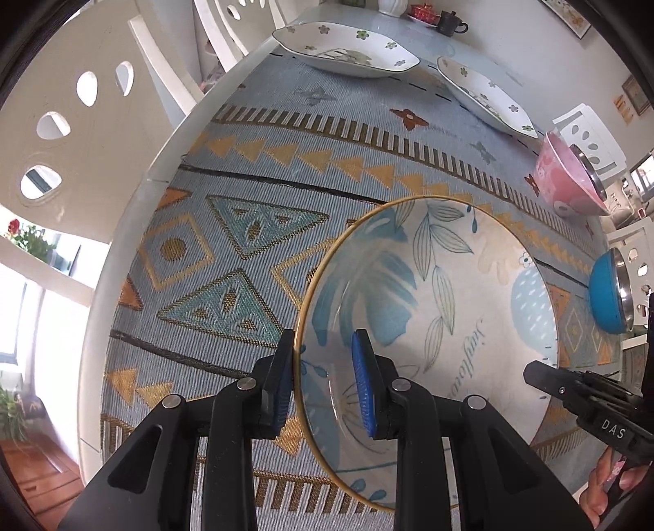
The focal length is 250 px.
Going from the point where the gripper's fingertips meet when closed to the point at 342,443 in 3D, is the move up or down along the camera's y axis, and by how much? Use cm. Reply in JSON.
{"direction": "down", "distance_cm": 5.4}

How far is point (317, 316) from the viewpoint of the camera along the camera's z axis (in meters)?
0.125

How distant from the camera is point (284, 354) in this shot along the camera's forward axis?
10.5 cm

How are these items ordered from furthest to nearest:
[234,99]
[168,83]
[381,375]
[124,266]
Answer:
[168,83]
[234,99]
[124,266]
[381,375]

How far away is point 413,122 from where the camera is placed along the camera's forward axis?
229 mm

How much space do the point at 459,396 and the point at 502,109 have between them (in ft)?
1.532

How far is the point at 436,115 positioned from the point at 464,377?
0.288m

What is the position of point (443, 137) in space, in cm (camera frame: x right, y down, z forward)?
(13.3, -15.2, 23.0)

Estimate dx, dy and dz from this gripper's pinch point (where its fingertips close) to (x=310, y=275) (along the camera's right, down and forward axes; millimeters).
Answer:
(-9, -33, 27)

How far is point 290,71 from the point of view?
23.3 centimetres

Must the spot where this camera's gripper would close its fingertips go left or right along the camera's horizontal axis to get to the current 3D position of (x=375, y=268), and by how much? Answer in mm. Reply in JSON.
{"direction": "right", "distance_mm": 31}

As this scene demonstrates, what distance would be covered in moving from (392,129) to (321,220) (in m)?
0.136

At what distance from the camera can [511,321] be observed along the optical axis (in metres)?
0.162

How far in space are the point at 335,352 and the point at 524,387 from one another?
0.522 feet

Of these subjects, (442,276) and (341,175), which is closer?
(442,276)

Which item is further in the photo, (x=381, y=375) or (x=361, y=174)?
(x=361, y=174)

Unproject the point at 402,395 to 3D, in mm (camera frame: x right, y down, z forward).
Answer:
(27, 43, 77)

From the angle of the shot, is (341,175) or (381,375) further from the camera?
(341,175)

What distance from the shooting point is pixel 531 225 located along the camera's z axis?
215mm

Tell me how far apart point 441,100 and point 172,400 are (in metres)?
0.411

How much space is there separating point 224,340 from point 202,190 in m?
0.109

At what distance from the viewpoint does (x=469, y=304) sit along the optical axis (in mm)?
165

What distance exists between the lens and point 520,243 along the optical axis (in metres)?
0.157

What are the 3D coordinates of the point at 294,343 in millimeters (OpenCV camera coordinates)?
(-14, 33, 113)

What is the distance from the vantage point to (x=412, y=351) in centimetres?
14.7

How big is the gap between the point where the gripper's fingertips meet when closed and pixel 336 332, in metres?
0.007

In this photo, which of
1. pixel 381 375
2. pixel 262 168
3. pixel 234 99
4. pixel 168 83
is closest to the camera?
pixel 381 375
